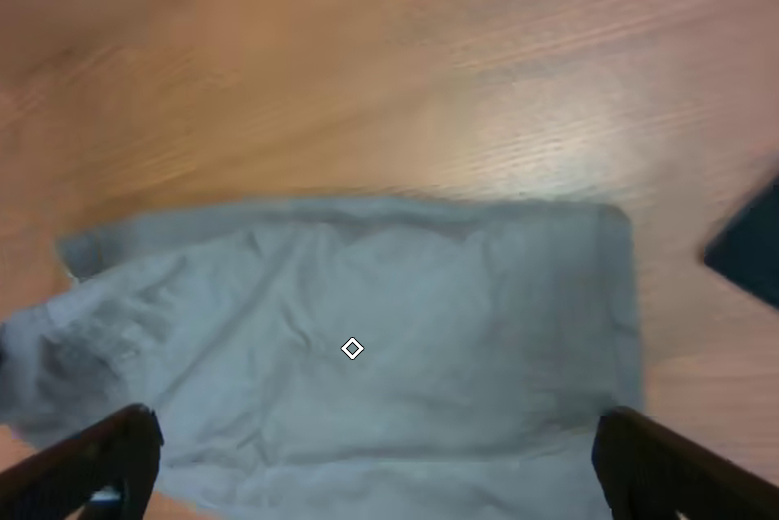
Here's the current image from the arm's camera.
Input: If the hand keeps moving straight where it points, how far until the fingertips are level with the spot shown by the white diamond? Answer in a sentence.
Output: In the pointing direction, the distance still to close between the jaws and the spot shown by the white diamond is 23 cm.
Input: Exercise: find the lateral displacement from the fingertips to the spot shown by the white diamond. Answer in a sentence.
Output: I need to move sideways to line up with the spot shown by the white diamond, and the move is 2 cm to the left.
